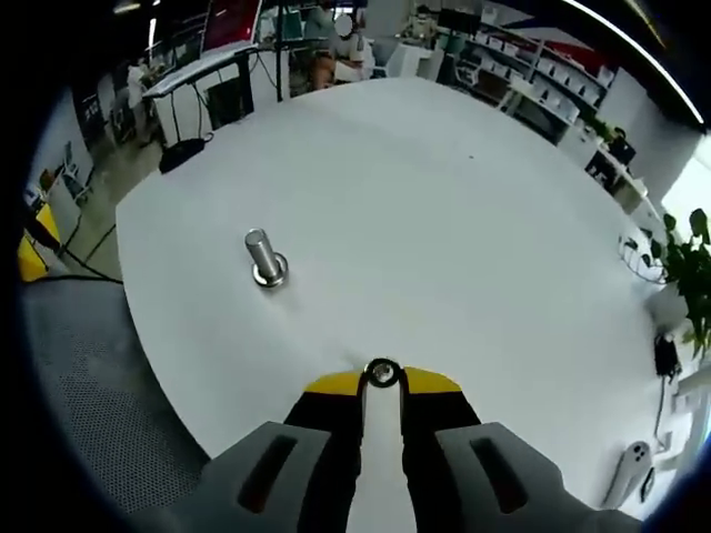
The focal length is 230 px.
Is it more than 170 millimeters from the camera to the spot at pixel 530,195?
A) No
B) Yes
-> B
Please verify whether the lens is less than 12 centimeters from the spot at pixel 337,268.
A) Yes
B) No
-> B
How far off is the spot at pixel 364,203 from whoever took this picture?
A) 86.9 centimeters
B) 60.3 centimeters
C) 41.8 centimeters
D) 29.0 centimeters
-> D
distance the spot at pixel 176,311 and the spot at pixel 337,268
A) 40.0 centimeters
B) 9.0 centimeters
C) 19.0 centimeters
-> C
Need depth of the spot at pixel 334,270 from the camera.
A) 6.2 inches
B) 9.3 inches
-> B
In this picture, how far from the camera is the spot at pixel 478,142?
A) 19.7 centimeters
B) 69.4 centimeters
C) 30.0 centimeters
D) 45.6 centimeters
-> D
